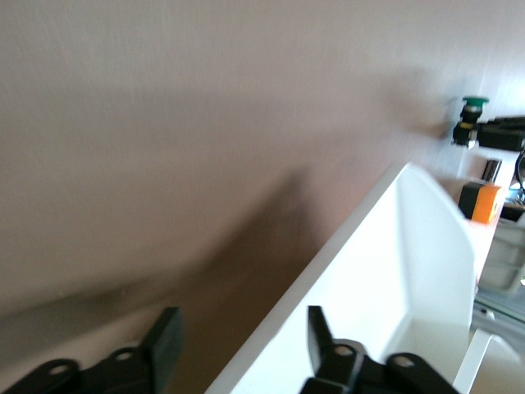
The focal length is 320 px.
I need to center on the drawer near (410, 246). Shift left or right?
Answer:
Right.
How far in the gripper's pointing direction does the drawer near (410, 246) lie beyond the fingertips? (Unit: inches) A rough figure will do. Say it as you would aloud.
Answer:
Five inches.
